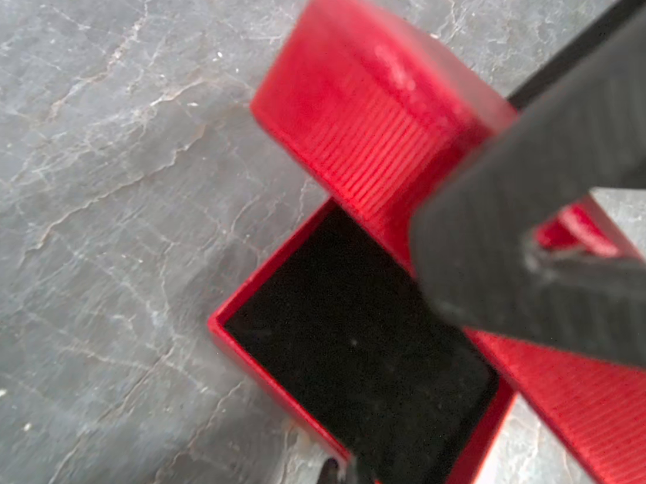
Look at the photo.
Operator: What's the depth of the spot at [273, 99] in this frame? (Unit: centimetres)
Robot: 5.7
Operator: Find the real distance, not the image one, between the spot at [249, 66] and the spot at [1, 321]. (Unit: centimetres)
Robot: 12.6
Operator: How far into the scene is the spot at [1, 321], counting from the camera? (Unit: centimetres)
Robot: 12.1
